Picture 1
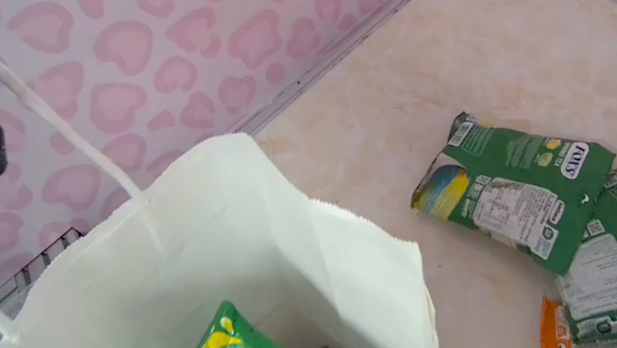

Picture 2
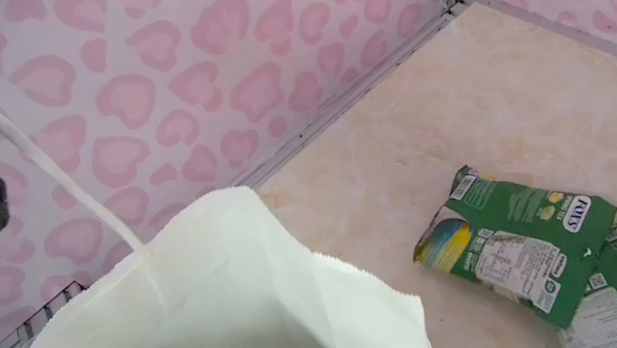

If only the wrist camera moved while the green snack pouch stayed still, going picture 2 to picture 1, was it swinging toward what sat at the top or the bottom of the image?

The bottom

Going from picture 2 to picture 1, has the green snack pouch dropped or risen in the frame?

Risen

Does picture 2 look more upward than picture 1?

Yes

